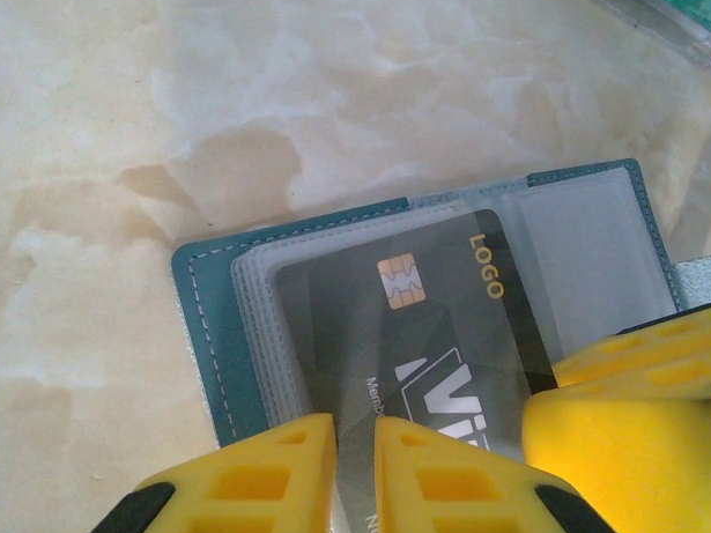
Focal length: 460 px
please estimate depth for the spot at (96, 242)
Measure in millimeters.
roughly 90 millimetres
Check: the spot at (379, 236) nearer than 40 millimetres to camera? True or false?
false
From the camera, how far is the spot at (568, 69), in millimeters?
roughly 163 millimetres
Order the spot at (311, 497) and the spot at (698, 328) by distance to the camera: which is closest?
the spot at (311, 497)
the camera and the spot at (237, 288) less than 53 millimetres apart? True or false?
false
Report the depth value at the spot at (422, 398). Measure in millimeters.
roughly 101 millimetres
